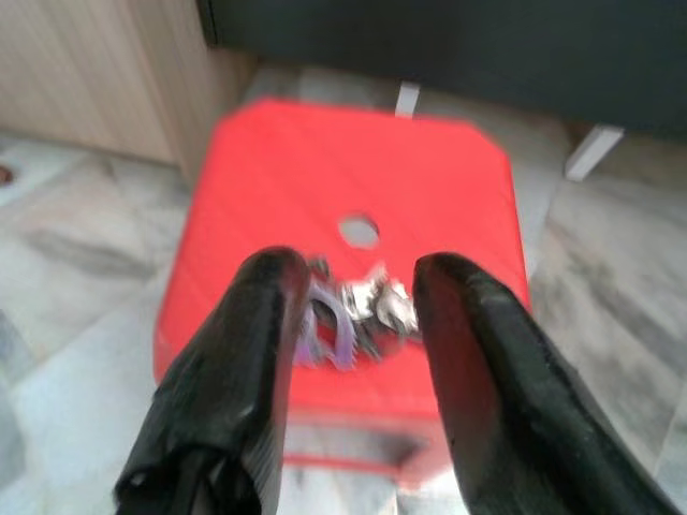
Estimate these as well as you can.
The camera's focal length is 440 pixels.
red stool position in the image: (x=451, y=193)
